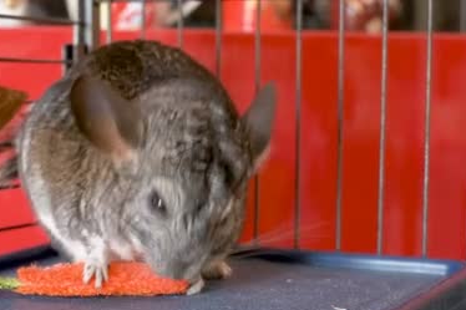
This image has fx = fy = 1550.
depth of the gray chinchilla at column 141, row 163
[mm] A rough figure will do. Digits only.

868

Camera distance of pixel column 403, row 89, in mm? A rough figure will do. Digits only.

1138

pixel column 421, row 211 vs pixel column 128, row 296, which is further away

pixel column 421, row 211

